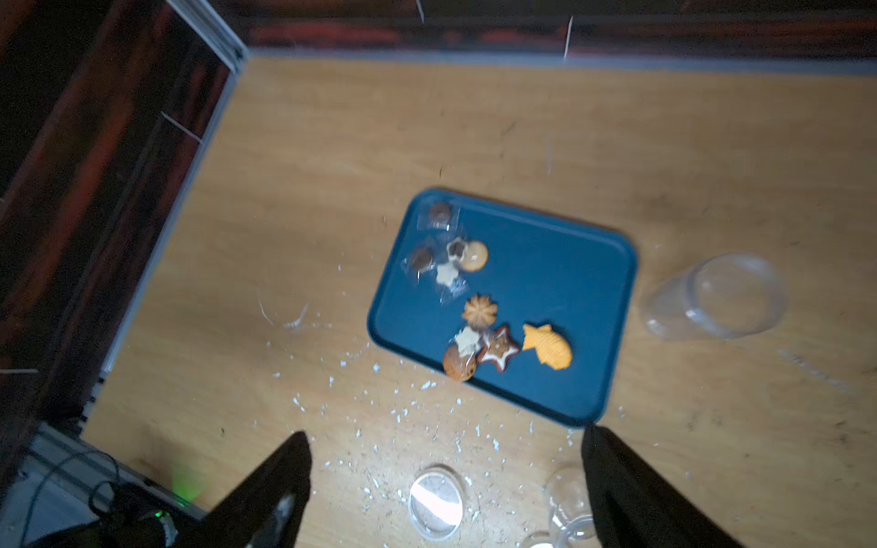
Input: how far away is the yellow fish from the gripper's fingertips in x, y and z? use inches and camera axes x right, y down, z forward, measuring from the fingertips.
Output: [4.9, 1.3, 10.1]
